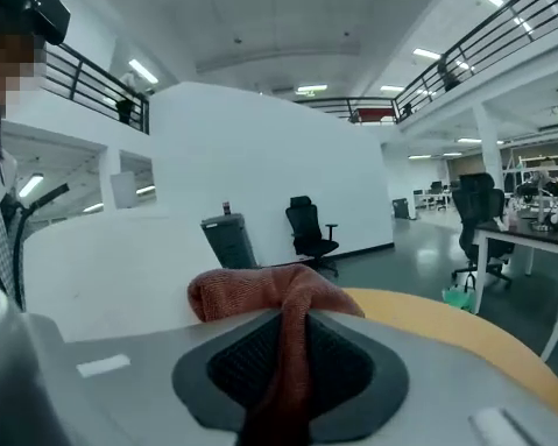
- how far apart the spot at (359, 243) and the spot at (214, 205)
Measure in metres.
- Roughly 2.231 metres
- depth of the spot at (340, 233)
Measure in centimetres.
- Roughly 254.1 centimetres
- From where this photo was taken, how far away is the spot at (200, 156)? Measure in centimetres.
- Roughly 238.6 centimetres
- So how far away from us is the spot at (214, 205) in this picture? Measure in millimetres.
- Roughly 2409 millimetres
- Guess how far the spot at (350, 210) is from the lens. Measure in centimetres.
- Roughly 251.8 centimetres
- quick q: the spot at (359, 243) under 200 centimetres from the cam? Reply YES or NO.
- NO
